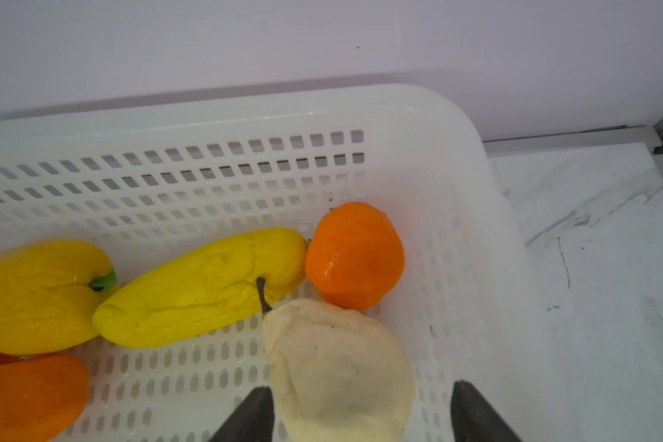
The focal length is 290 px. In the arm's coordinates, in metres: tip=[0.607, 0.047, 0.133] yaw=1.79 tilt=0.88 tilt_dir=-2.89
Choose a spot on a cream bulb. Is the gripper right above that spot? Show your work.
Cream bulb: at (339, 386)
Where the gripper would land: (359, 390)
Offset right in the image ≈ -0.009 m
Offset up in the image ≈ 0.002 m
Image right, in the arm's axes = (cos(yaw), sin(yaw)) = (cos(1.79), sin(1.79)) = (-0.217, 0.976)
Image up, in the arm's axes = (-sin(yaw), cos(yaw)) = (-0.976, -0.217)
Move = offset right × image right + offset up × image up = -0.009 × (-0.217, 0.976) + 0.002 × (-0.976, -0.217) = (0.000, -0.009) m
New position = tip + move = (0.607, 0.047) + (0.000, -0.009) = (0.607, 0.038) m
Distance to move = √(0.000² + (-0.009)²) = 0.009 m
Lined up (within 0.02 m)? 0.009 < 0.02, so yes
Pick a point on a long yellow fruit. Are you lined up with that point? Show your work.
Long yellow fruit: at (200, 291)
Where the gripper would land: (359, 390)
Offset right in the image ≈ -0.088 m
Offset up in the image ≈ 0.046 m
Image right, in the arm's axes = (cos(yaw), sin(yaw)) = (cos(1.79), sin(1.79)) = (-0.217, 0.976)
Image up, in the arm's axes = (-sin(yaw), cos(yaw)) = (-0.976, -0.217)
Move = offset right × image right + offset up × image up = -0.088 × (-0.217, 0.976) + 0.046 × (-0.976, -0.217) = (-0.026, -0.096) m
New position = tip + move = (0.607, 0.047) + (-0.026, -0.096) = (0.581, -0.049) m
Distance to move = √((-0.026)² + (-0.096)²) = 0.099 m
Lined up (within 0.02 m)? 0.099 ≥ 0.02, so no
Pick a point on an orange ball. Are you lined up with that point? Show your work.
Orange ball: at (354, 254)
Where the gripper would land: (359, 390)
Offset right in the image ≈ -0.002 m
Offset up in the image ≈ 0.063 m
Image right, in the arm's axes = (cos(yaw), sin(yaw)) = (cos(1.79), sin(1.79)) = (-0.217, 0.976)
Image up, in the arm's axes = (-sin(yaw), cos(yaw)) = (-0.976, -0.217)
Move = offset right × image right + offset up × image up = -0.002 × (-0.217, 0.976) + 0.063 × (-0.976, -0.217) = (-0.061, -0.016) m
New position = tip + move = (0.607, 0.047) + (-0.061, -0.016) = (0.546, 0.031) m
Distance to move = √((-0.061)² + (-0.016)²) = 0.063 m
Lined up (within 0.02 m)? 0.063 ≥ 0.02, so no
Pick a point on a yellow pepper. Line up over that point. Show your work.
Yellow pepper: at (33, 295)
Where the gripper would land: (359, 390)
Offset right in the image ≈ -0.169 m
Offset up in the image ≈ 0.042 m
Image right, in the arm's axes = (cos(yaw), sin(yaw)) = (cos(1.79), sin(1.79)) = (-0.217, 0.976)
Image up, in the arm's axes = (-sin(yaw), cos(yaw)) = (-0.976, -0.217)
Move = offset right × image right + offset up × image up = -0.169 × (-0.217, 0.976) + 0.042 × (-0.976, -0.217) = (-0.004, -0.174) m
New position = tip + move = (0.607, 0.047) + (-0.004, -0.174) = (0.603, -0.127) m
Distance to move = √((-0.004)² + (-0.174)²) = 0.174 m
Lined up before moving (within 0.02 m)? 0.174 ≥ 0.02, so no
